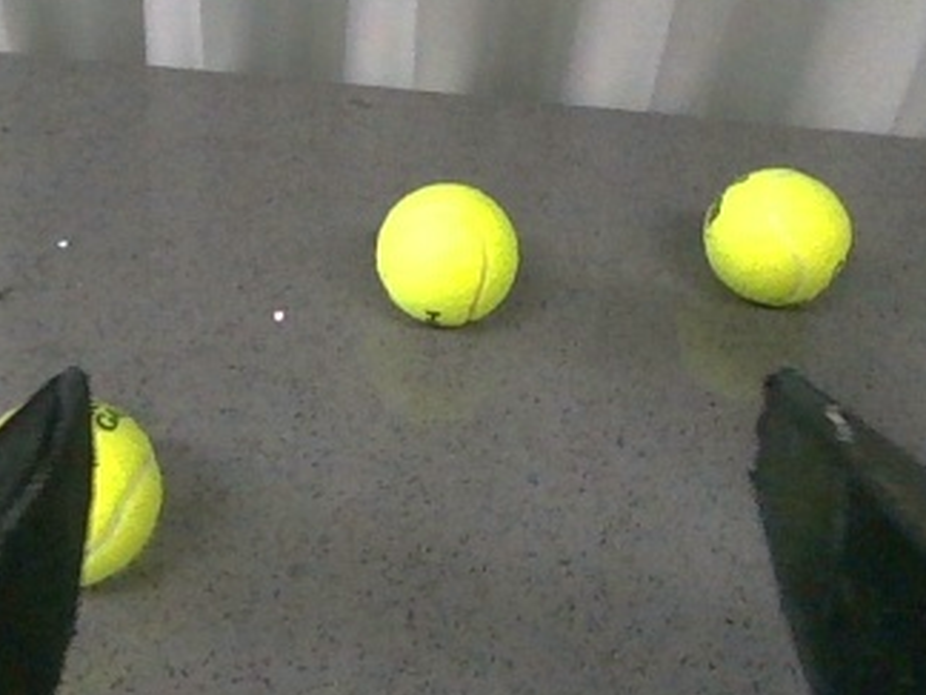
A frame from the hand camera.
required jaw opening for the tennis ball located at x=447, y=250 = 6.4 cm
